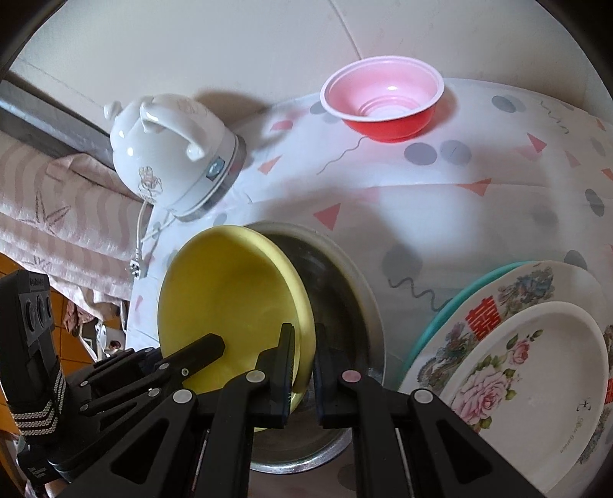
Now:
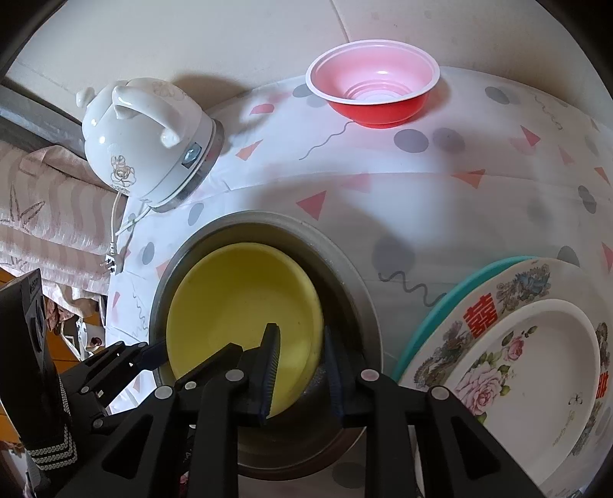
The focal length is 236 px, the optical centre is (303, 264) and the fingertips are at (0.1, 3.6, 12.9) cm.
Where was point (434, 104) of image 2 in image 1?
[443, 117]
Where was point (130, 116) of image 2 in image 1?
[157, 130]
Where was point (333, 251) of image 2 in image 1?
[344, 259]
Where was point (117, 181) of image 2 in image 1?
[144, 190]
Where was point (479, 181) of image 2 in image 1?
[485, 190]
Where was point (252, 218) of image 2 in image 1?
[271, 227]
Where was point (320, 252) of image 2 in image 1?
[331, 261]
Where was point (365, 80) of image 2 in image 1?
[377, 96]
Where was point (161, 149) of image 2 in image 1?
[187, 162]
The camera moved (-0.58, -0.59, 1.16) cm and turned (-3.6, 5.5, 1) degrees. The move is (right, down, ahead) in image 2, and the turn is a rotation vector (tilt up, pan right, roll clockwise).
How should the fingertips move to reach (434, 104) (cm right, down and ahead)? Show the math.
In image 1: (443, 117)
Lens distortion: large, but it has little effect on this depth
With the camera's turn undone = (443, 117) rotated by (3.6, -5.5, -1) degrees = (416, 102)
Parallax in x = 416 - 434 = -18 px
Pixels from centre = 416 - 303 = 113 px
Depth = (focal length * move right - pixels from centre * move ahead) / parallax = (236 * (-0.58) - 113 * 1.16) / (-18) = (-136.88 - 131.08) / (-18) = -267.96 / (-18) = 14.9 cm
Right of the camera ~ 11.8 cm
Down from the camera ~ -14.3 cm
From the fingertips = (right, down, depth) - fingertips = (11.8, -14.3, 14.9) - (0.1, 3.6, 12.9) = (11.7, -17.9, 2.0) cm
Between the fingers? no
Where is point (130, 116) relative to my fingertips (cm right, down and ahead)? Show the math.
In image 1: (157, 130)
Lens distortion: too large to triangulate
Depth ~ 14.4 cm
Right of the camera ~ -16.4 cm
Down from the camera ~ -14.2 cm
From the fingertips = (right, down, depth) - fingertips = (-16.4, -14.2, 14.4) - (0.1, 3.6, 12.9) = (-16.5, -17.8, 1.5) cm
Between the fingers? no
